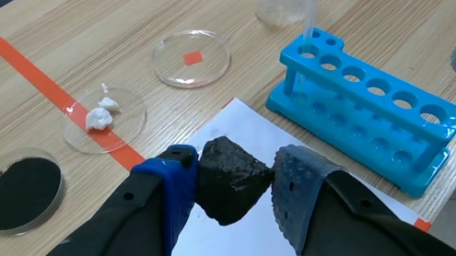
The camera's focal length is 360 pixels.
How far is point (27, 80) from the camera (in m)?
0.44
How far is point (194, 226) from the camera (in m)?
0.32
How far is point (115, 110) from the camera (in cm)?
39.8
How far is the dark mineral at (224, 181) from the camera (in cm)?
14.0
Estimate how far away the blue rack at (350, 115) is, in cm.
31.9
